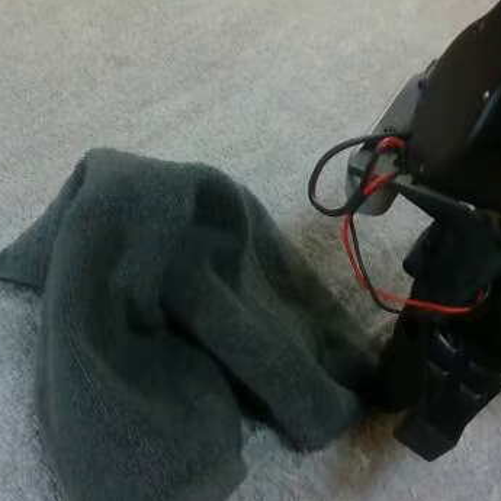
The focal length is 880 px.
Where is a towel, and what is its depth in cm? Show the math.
Position in the image: (159, 336)
Edges: (36, 407), (290, 246)
Apparent size = √((290 − 36)² + (407 − 246)²) = 301 px
Physical size ≈ 15.4 cm
Distance = focal length × physical size / apparent size = 880 × 15.4 / 301 = 45.0 cm
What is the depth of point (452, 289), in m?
0.342
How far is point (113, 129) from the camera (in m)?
0.509
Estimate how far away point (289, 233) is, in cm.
48.6
